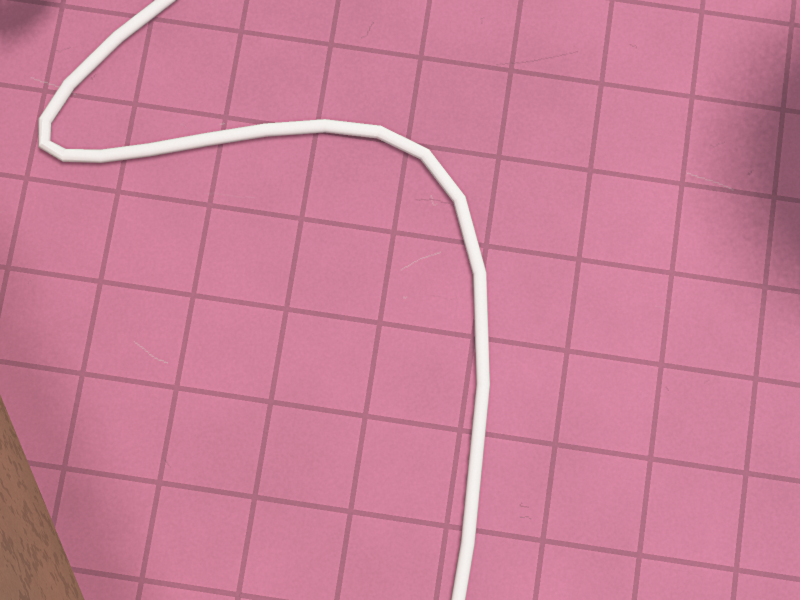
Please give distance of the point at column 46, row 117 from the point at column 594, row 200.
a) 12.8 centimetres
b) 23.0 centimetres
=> a
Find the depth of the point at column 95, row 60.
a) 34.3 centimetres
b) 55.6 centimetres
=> a
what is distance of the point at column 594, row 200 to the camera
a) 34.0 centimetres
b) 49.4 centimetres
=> a
